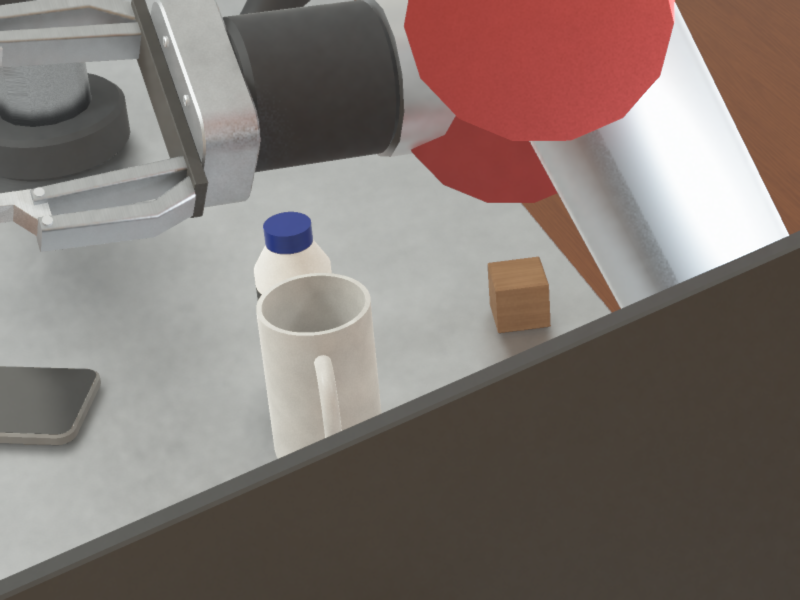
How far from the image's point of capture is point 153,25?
3.044 feet

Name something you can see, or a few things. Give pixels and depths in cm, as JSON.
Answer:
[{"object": "mug", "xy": [317, 364], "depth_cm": 117.8}]

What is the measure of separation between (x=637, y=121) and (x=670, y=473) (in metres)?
0.16

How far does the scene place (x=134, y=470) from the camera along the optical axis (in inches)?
49.29

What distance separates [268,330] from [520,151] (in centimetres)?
29.6

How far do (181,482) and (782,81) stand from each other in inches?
96.92

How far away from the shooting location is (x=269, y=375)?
121.3 cm

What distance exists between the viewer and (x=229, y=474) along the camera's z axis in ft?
4.07

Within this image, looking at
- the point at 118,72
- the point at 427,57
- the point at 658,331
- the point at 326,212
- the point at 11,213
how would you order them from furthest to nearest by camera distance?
the point at 118,72, the point at 326,212, the point at 11,213, the point at 427,57, the point at 658,331

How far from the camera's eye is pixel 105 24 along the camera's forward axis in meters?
0.93

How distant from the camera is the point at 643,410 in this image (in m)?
0.68

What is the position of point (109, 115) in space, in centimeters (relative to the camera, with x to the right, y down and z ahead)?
(-22.0, -14.0, 157.3)

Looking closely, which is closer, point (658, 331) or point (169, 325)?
point (658, 331)

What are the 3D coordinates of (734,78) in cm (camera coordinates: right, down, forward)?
(57.1, -37.8, 354.6)

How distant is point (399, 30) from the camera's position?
91.8 cm

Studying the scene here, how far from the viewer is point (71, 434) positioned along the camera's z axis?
1.28 meters

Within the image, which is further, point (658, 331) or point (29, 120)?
point (29, 120)

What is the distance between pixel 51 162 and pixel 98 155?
0.121ft
